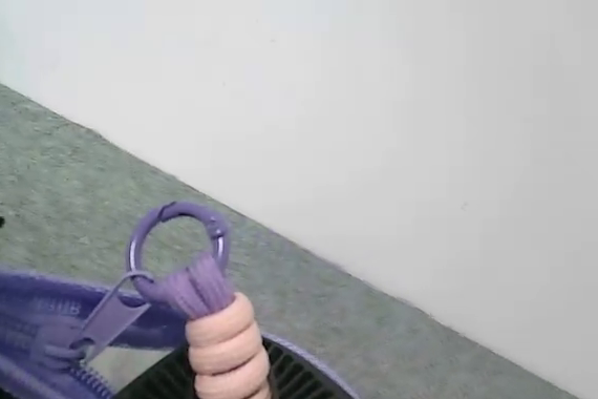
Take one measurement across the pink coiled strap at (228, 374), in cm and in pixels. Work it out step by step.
True size ≈ 1.6 cm
Endpoints: (195, 383), (269, 365)
Size in pixels = √((269 - 195)² + (383 - 365)²) = 76 px
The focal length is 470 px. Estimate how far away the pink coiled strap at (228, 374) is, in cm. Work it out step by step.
Depth = focal length · true size / size in pixels = 470 · 1.6 / 76 = 9.9 cm
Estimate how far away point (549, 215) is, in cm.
43.9
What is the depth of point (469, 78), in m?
0.403
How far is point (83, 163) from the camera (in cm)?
50.3
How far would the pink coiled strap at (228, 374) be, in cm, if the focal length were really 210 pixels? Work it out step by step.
Depth = focal length · true size / size in pixels = 210 · 1.6 / 76 = 4.4 cm
